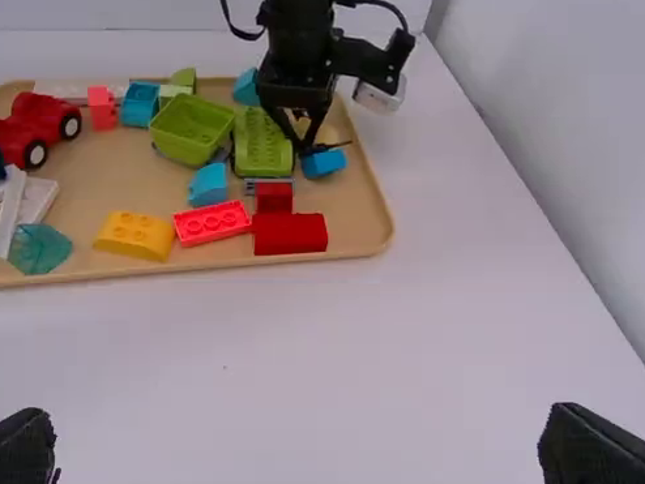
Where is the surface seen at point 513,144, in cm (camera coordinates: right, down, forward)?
(22.9, -11.8, 62.6)

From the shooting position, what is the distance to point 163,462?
0.328m

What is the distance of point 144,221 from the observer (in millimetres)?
424

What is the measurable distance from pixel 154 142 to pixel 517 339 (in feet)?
1.217

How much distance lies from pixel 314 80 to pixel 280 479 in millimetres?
322

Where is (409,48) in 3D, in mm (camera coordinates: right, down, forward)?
(78, -175, 470)

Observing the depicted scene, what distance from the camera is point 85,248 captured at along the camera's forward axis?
419 millimetres

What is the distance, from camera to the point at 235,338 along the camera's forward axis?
1.292ft

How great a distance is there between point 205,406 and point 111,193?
0.223 meters

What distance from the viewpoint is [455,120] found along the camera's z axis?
0.632 metres

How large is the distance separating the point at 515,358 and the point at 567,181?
8.80 inches

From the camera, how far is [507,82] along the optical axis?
630 mm

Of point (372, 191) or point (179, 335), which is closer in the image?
point (179, 335)

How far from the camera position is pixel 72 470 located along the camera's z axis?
315mm

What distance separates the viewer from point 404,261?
0.472m

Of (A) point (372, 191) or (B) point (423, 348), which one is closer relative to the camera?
(B) point (423, 348)

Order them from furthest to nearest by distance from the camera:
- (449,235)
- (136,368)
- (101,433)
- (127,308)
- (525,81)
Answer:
1. (525,81)
2. (449,235)
3. (127,308)
4. (136,368)
5. (101,433)

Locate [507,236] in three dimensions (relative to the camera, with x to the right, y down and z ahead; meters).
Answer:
(0.183, -0.005, 0.517)

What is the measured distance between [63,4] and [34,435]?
2.187 feet

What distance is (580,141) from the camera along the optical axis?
20.83 inches

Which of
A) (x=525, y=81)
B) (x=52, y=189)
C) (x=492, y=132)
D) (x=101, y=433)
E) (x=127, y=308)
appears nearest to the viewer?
(x=101, y=433)

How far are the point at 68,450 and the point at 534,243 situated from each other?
44.4 centimetres

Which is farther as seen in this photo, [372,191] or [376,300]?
[372,191]
